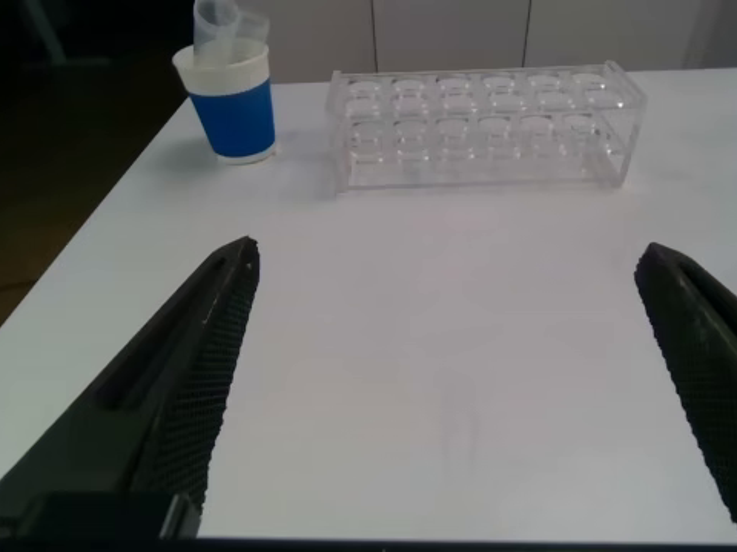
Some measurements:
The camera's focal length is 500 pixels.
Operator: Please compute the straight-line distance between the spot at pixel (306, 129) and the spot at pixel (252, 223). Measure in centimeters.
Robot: Close to 16.0 cm.
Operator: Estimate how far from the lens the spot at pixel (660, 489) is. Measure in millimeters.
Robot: Depth: 215 mm.
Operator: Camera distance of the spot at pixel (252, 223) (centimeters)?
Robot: Depth: 39.3 cm.
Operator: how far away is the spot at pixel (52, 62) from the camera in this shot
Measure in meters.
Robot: Its depth is about 3.159 m.
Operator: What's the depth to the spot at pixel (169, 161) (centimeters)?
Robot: I'd say 47.8 cm.
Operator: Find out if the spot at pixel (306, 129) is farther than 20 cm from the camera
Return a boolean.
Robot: True
